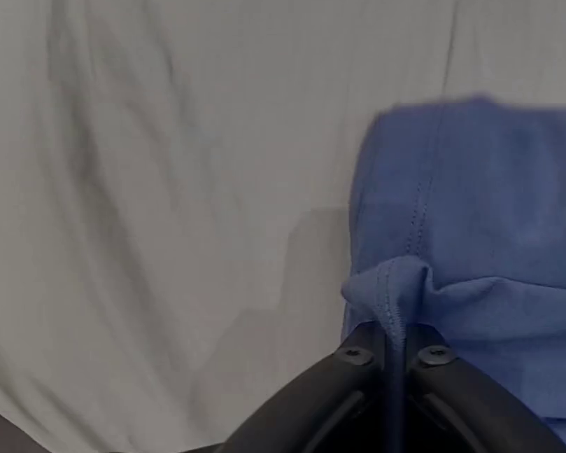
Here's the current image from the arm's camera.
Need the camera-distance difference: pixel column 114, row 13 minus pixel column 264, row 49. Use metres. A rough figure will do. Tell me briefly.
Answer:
0.03 m farther.
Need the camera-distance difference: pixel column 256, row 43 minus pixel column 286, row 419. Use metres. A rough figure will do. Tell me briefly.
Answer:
0.12 m farther.
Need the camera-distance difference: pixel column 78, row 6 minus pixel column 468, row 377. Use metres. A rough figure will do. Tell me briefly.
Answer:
0.16 m farther.
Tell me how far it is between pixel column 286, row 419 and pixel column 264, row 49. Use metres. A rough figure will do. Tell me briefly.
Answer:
~0.17 m
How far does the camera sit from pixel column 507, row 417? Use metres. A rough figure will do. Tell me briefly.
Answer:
0.07 m, roughly.
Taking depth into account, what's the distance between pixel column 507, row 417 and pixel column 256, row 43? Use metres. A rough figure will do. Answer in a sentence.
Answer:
The distance is about 0.20 m.
